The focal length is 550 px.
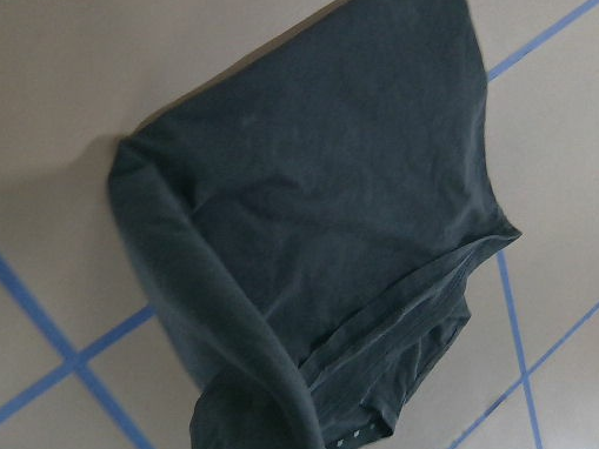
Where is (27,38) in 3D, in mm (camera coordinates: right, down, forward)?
(-152, -104, 305)

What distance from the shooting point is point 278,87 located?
39.1 centimetres

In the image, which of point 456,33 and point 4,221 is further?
point 456,33

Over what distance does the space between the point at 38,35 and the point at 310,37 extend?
0.597 feet

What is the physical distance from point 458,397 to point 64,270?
47.4cm

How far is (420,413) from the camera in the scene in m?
0.600

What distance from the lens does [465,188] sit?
53.3cm

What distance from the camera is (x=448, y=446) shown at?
25.61 inches

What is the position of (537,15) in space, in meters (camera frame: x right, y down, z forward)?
(0.223, -0.196, 0.528)

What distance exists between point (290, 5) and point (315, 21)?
2.4 cm

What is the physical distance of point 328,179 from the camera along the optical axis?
436 millimetres

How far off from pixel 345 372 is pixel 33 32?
36.3 cm

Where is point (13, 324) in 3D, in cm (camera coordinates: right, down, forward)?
(-17.9, 6.3, 33.6)

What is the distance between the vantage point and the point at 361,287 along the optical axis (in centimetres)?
48.2

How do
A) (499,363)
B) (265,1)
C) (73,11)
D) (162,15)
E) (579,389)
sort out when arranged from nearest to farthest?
(73,11), (162,15), (265,1), (499,363), (579,389)

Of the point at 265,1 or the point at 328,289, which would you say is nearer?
the point at 265,1

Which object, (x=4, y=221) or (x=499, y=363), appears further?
(x=499, y=363)

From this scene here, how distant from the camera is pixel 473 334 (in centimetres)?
61.1

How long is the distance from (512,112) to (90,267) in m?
0.419

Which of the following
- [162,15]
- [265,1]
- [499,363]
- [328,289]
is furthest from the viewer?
[499,363]

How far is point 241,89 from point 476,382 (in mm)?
458

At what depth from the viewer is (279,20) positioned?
386mm

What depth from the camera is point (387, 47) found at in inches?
17.40
